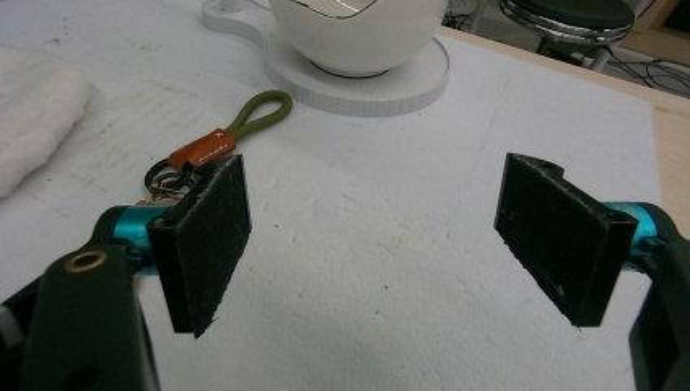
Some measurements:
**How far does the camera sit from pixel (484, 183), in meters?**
Pixel (484, 183) sits 0.235 m from the camera.

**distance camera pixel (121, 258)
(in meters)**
The range from the camera to pixel (121, 258) is 0.067 m.

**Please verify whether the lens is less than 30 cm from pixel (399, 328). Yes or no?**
yes

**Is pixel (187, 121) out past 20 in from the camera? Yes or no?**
no

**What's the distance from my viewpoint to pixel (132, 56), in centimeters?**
Pixel (132, 56) lies at roughly 30.4 cm from the camera.

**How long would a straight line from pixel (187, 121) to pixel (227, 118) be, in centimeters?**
The straight-line distance between pixel (187, 121) and pixel (227, 118) is 2.7 cm.

